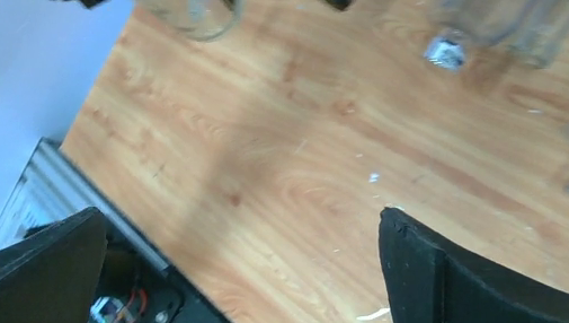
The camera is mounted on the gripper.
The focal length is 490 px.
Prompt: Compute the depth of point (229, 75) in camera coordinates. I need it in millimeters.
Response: Depth: 629mm.

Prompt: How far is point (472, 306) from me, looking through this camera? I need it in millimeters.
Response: 85mm or so.

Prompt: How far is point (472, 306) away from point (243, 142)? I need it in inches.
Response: It's about 20.6in.

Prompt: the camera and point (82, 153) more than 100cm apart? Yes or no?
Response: no

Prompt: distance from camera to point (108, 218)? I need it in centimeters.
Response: That's 68.2cm.

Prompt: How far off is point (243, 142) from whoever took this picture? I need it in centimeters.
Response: 59.8cm.

